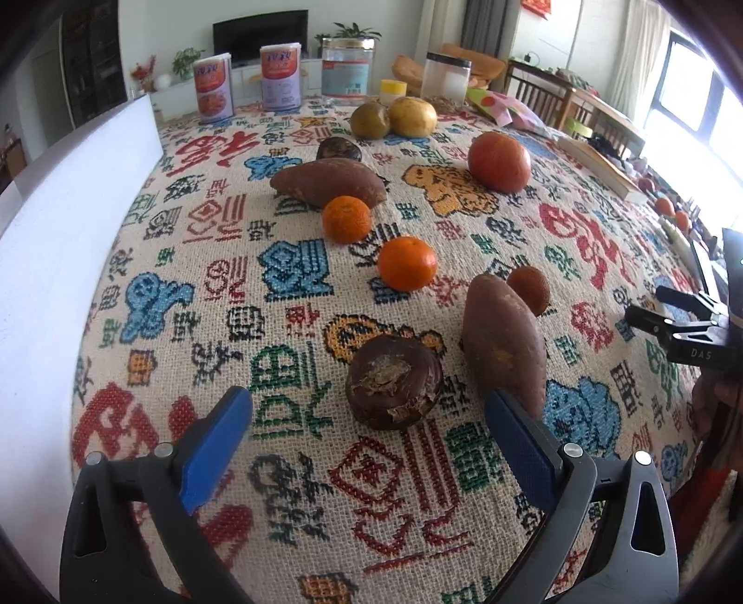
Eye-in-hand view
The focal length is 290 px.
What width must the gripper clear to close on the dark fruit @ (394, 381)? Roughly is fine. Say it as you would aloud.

four centimetres

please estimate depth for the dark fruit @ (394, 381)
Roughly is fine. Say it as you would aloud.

eleven centimetres

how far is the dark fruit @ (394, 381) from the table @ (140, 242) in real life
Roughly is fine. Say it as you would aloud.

twenty-two centimetres

